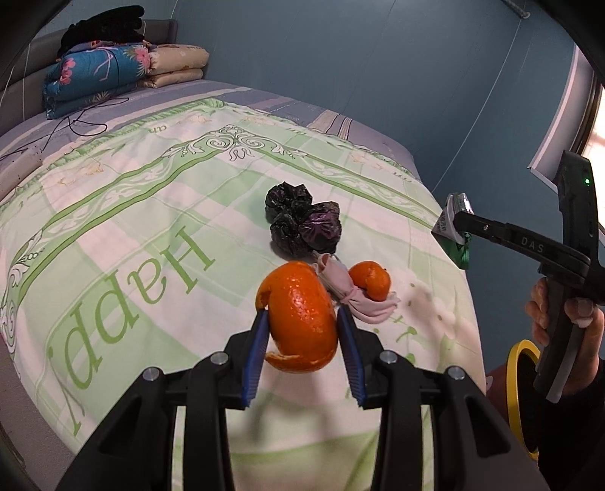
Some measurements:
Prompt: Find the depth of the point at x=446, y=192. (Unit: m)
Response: 1.329 metres.

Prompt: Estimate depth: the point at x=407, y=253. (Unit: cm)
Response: 37.6 centimetres.

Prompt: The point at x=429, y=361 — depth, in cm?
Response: 23.4 centimetres.

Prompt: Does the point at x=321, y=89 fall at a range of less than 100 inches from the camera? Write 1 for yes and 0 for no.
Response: 1

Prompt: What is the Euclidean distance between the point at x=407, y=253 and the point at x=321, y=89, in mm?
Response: 1517 millimetres.

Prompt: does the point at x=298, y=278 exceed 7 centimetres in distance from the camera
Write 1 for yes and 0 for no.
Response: 1

